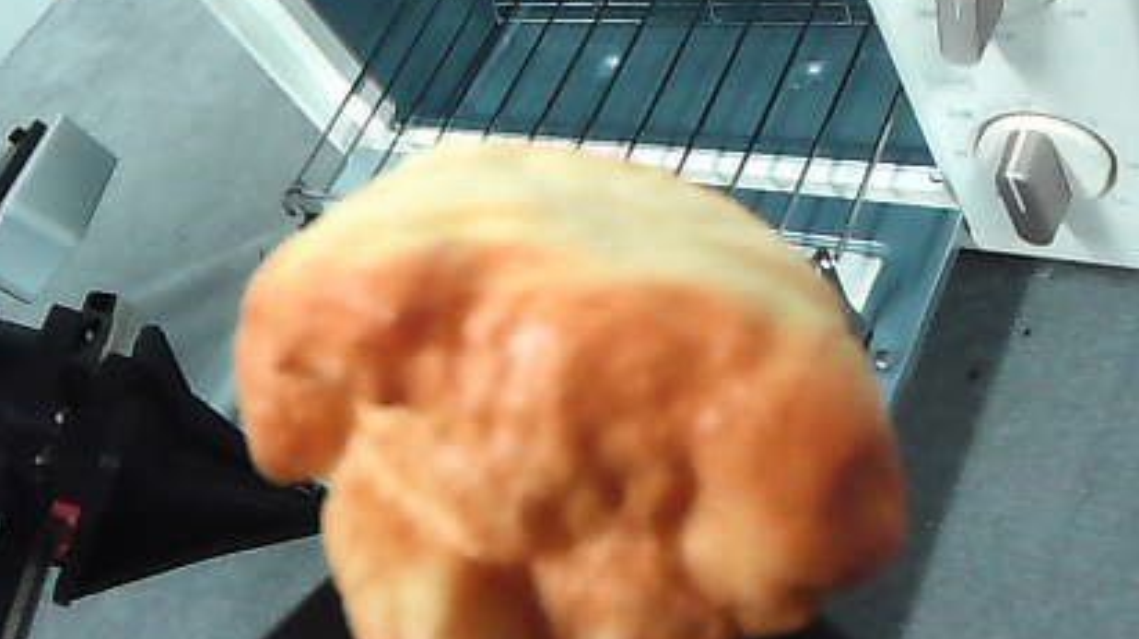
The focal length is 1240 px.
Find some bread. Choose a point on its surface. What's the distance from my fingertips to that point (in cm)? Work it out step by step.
Where the fingertips would meet: at (555, 520), depth ≈ 12.3 cm
Bread: at (581, 402), depth ≈ 7.9 cm
Ahead = object depth - fingertip depth = 7.9 - 12.3 = -4.4 cm
Right of the fingertips ≈ 0.1 cm
Down from the fingertips ≈ -1.8 cm
Distance = √(ahead² + right² + down²) = √((-4.4)² + 0.1² + (-1.8)²) = 4.8 cm
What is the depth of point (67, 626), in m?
0.525
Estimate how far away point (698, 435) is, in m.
0.081
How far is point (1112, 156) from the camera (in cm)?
33.9
